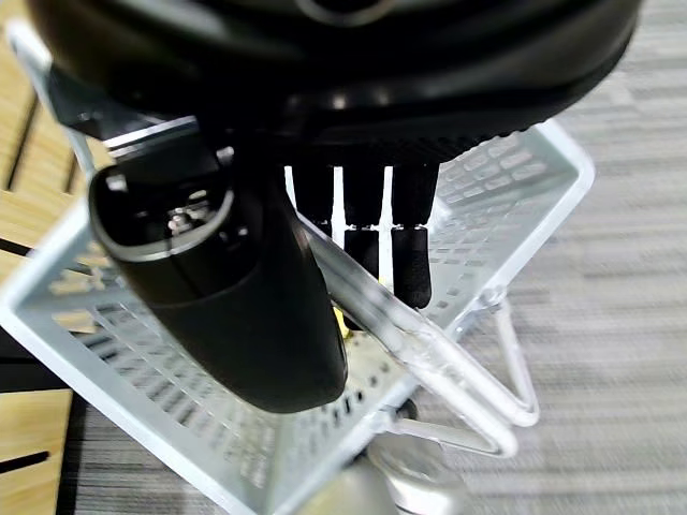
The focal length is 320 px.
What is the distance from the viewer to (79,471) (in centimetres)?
60.9

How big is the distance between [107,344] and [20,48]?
20.7cm

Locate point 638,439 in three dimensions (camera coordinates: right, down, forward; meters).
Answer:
(0.484, 0.282, 0.521)

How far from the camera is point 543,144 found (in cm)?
27.4

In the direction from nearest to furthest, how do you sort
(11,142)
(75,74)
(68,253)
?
(75,74), (68,253), (11,142)

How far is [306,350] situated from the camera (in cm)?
8.3

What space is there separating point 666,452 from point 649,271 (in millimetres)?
304

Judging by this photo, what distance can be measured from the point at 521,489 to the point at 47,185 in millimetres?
927

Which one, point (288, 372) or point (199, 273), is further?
point (288, 372)

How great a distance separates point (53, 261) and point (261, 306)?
9.48 inches

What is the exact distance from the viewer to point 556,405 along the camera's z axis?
1.797 feet

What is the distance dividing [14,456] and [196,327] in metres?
0.666

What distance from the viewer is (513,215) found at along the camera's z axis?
1.022 feet

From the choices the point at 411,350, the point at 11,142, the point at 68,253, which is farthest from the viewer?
the point at 11,142

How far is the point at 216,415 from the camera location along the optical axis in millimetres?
278

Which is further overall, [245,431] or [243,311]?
[245,431]

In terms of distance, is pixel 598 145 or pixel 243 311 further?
pixel 598 145

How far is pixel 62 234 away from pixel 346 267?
0.745 feet

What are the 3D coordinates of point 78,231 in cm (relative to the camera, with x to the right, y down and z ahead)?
(-18.1, -2.5, 22.1)

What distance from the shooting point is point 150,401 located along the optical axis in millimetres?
247

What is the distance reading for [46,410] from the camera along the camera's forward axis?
0.526 metres

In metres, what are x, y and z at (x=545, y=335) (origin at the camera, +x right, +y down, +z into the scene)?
(0.364, 0.121, 0.578)

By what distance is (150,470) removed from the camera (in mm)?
598
